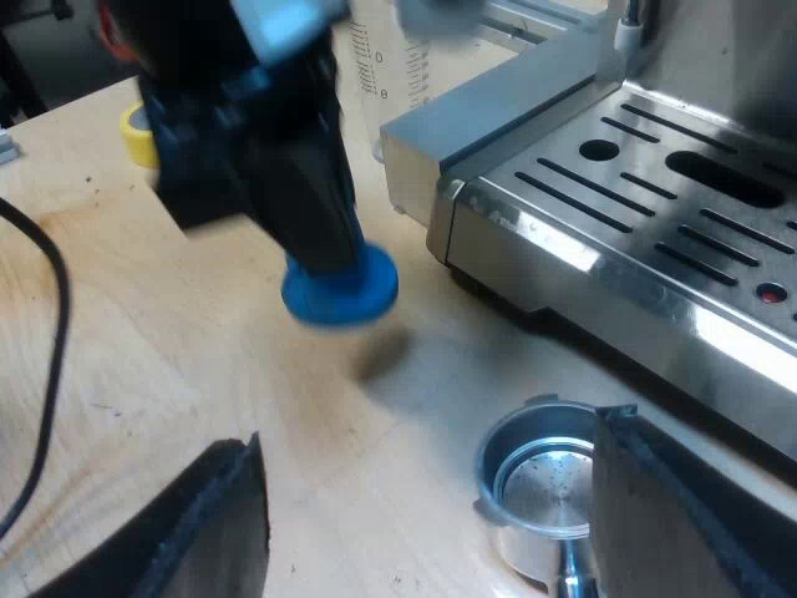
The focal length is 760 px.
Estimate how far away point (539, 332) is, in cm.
36.6
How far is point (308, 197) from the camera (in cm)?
26.1
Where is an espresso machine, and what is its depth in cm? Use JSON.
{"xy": [623, 211], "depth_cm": 33.6}
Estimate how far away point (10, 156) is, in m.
0.53
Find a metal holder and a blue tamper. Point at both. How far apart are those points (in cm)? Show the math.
Metal holder: pixel (542, 480), depth ≈ 28.9 cm
Blue tamper: pixel (339, 289), depth ≈ 30.8 cm
Difference in the image plane ≈ 10.7 cm
Depth difference = 30.8 − 28.9 = 1.9 cm
Distance = √(difference in the image plane² + depth difference²) = √(10.7² + 1.9²) = 10.9 cm
